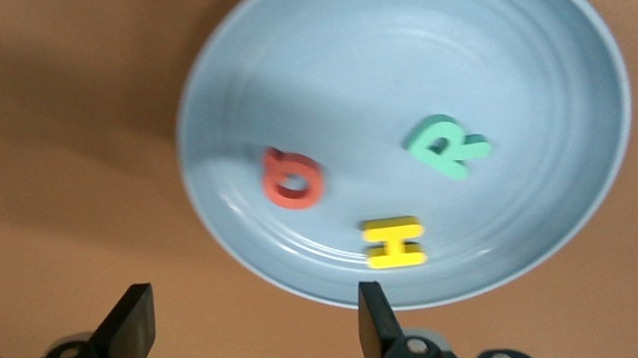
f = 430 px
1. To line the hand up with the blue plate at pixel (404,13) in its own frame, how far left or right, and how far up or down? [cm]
6.1 cm right, 10.9 cm up
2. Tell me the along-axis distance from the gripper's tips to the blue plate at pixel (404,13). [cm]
2.8 cm
